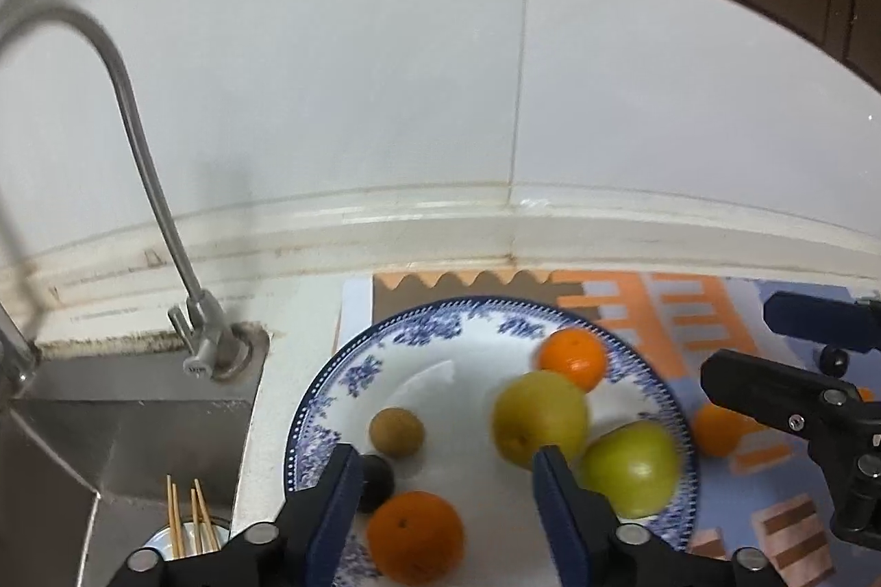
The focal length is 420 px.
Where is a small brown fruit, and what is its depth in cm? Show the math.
Pixel: (395, 430)
Edges: (368, 433), (425, 433)
Size in pixels = 425 - 368 = 57 px
Real size ~ 2.8 cm
Depth = focal length * real size / size in pixels = 420 * 2.8 / 57 = 20.6 cm
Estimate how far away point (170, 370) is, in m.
0.273
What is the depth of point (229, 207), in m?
0.288
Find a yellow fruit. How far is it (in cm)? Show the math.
Pixel: (540, 417)
Edges: (490, 428), (588, 407)
Size in pixels = sqrt((588 - 490)**2 + (428 - 407)**2) = 100 px
Real size ~ 4.7 cm
Depth = focal length * real size / size in pixels = 420 * 4.7 / 100 = 19.7 cm
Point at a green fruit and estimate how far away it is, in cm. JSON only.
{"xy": [633, 475], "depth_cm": 16.2}
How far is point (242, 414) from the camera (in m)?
0.252
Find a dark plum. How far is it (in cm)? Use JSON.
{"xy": [377, 483], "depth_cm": 18.4}
